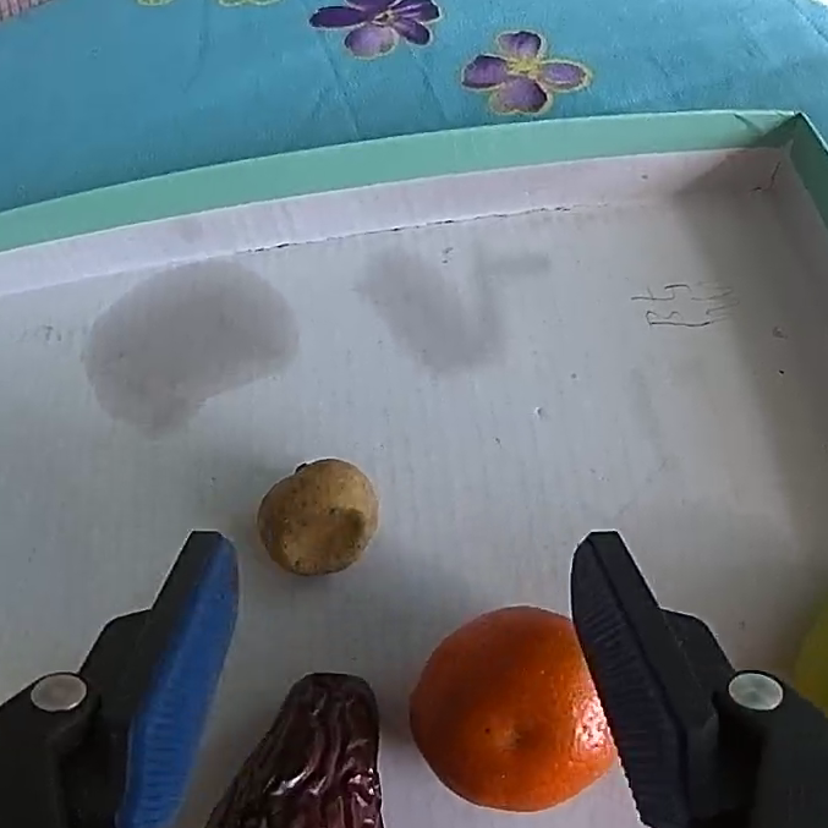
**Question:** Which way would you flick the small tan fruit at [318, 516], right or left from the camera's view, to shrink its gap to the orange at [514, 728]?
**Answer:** Right

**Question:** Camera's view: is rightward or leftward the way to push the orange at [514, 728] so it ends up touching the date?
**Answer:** Leftward

